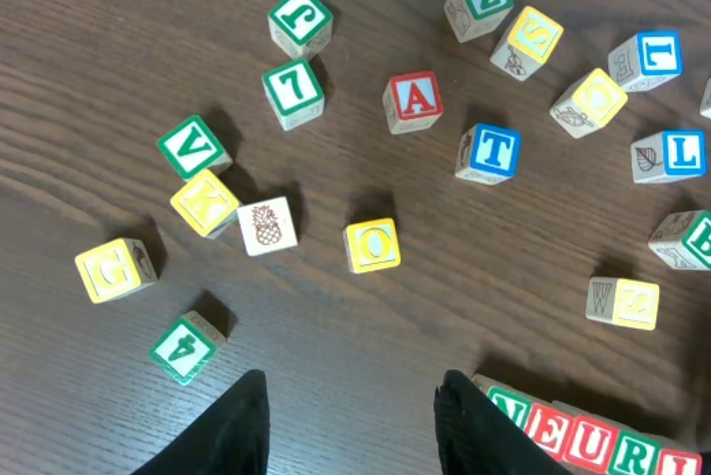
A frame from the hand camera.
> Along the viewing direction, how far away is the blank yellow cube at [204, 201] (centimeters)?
Roughly 26.4 cm.
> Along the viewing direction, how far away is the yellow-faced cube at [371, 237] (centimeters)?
Roughly 27.2 cm.
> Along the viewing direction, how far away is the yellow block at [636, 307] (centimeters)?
Roughly 28.6 cm.
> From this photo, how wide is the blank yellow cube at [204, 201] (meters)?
Roughly 0.034 m.
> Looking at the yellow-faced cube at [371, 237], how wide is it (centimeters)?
Roughly 3.0 cm.
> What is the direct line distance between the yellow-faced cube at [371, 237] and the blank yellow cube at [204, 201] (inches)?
Roughly 4.0 in.
